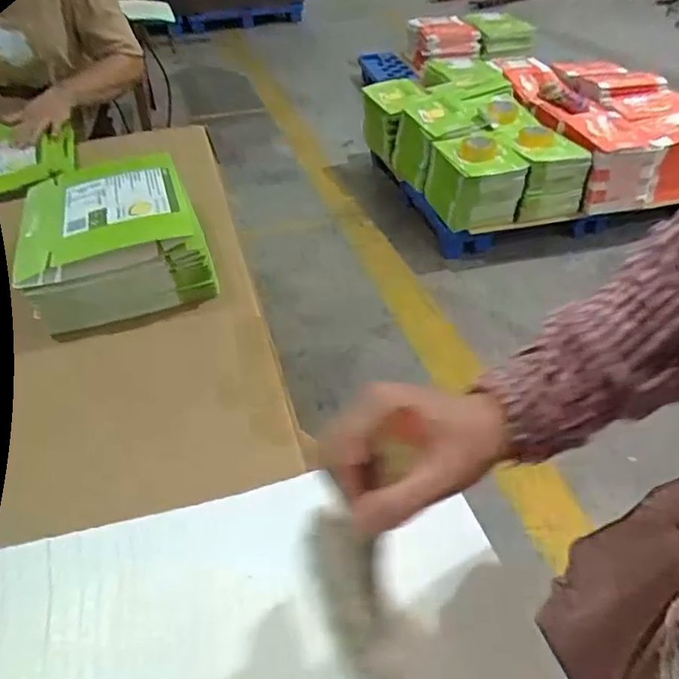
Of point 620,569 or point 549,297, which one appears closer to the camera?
point 620,569

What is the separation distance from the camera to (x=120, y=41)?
144.4cm

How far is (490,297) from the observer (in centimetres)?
202.0

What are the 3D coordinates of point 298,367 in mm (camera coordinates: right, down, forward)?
(-124, 85, 1803)

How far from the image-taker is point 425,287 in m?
1.99

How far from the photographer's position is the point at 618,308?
1.171 feet

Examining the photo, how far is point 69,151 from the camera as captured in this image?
3.891 ft

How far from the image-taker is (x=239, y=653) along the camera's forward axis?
42.9cm

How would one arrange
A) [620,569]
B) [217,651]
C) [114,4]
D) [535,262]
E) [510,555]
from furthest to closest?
[535,262]
[114,4]
[510,555]
[620,569]
[217,651]

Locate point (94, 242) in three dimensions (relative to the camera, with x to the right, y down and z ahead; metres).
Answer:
(-0.307, -0.122, 0.741)

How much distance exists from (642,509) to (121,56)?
1.53 metres

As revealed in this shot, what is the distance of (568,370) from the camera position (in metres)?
0.34

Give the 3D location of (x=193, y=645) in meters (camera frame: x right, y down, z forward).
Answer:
(-0.106, 0.223, 0.432)

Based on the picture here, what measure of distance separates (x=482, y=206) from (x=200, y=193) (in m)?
1.07

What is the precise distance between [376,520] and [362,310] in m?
1.85

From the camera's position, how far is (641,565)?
57.4 centimetres

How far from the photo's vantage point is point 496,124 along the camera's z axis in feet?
7.72

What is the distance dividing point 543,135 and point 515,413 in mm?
2152

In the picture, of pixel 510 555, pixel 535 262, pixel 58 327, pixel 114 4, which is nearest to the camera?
pixel 58 327

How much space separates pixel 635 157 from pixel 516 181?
44.0 cm

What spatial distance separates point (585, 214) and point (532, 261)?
27.7cm

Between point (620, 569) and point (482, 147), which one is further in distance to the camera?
point (482, 147)

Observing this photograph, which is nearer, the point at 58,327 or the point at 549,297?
the point at 58,327
